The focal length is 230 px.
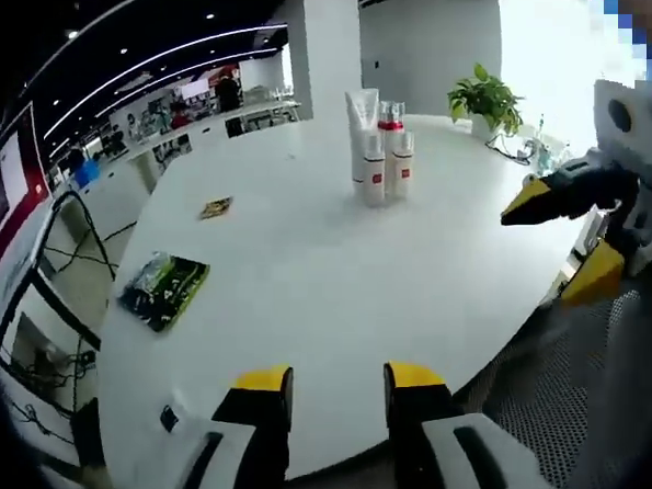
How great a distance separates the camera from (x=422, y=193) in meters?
0.397

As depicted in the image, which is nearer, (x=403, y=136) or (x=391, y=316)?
(x=391, y=316)

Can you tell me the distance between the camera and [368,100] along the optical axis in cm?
30.2

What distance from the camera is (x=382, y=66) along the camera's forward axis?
2449 mm

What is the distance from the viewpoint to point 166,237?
1.148 ft

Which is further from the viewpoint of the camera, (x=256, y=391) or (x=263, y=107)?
(x=263, y=107)

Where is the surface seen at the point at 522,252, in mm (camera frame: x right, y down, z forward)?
(305, 6, 265)

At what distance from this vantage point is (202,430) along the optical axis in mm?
47

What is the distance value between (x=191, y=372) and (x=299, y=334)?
0.118 metres

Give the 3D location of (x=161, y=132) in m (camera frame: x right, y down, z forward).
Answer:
(-3.685, -2.587, 3.763)

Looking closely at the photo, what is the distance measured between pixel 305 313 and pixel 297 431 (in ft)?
0.380

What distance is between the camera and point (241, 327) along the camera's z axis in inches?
8.33

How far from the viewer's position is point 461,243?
0.287m

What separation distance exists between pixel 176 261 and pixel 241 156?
470 millimetres

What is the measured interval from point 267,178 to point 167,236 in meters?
0.245

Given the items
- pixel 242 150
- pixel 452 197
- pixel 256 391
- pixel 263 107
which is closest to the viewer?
pixel 256 391

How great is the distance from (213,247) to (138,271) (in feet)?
0.482

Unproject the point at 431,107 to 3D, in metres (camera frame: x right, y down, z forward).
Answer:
(1.231, -1.669, 2.224)

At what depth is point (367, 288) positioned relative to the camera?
24.1cm

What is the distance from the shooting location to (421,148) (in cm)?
62.3

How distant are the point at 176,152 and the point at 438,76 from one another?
4.657 metres

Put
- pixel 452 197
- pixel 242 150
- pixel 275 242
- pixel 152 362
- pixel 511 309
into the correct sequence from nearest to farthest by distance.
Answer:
1. pixel 152 362
2. pixel 511 309
3. pixel 275 242
4. pixel 452 197
5. pixel 242 150

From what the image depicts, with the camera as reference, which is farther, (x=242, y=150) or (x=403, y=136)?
(x=242, y=150)
